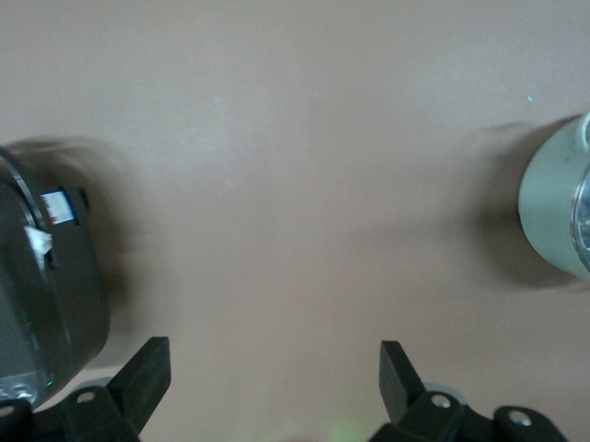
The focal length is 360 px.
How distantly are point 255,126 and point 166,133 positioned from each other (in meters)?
0.144

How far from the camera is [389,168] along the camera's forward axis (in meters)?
0.559

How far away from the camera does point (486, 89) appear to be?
528 millimetres

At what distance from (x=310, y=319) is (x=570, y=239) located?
39.2 centimetres

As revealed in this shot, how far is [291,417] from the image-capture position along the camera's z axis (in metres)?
0.662

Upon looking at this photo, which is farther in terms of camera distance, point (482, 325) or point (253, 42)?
point (482, 325)

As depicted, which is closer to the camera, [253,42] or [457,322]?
[253,42]

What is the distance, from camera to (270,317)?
24.48 inches

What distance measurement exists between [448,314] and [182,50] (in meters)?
0.603

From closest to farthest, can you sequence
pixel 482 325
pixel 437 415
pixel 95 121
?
pixel 437 415 → pixel 95 121 → pixel 482 325

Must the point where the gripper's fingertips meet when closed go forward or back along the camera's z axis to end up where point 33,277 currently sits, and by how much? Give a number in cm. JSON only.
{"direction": "forward", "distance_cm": 28.3}

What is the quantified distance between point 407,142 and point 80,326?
0.557m

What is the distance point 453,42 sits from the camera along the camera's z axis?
20.37 inches

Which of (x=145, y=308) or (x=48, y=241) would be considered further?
(x=145, y=308)

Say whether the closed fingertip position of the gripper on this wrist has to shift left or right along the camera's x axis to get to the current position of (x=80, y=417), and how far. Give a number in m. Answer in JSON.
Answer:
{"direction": "left", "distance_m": 0.048}

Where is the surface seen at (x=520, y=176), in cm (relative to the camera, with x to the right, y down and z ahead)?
(34.6, -7.6, 55.1)

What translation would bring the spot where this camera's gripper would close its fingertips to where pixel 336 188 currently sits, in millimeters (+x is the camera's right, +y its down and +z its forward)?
(72, -121, 405)

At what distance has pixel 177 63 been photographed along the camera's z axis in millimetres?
542

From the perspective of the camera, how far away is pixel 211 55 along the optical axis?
21.13 inches

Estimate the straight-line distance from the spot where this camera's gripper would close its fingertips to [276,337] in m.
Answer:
0.485

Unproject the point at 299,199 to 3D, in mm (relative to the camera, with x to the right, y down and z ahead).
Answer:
(2, -41, 576)

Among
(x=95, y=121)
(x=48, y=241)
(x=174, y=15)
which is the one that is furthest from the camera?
(x=95, y=121)

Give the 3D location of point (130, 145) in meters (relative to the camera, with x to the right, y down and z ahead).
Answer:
(-0.269, -0.129, 0.571)

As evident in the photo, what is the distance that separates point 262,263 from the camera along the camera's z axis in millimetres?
602

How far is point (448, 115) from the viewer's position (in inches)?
21.23

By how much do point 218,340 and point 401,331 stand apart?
32.1cm

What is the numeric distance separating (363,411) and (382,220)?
0.357 meters
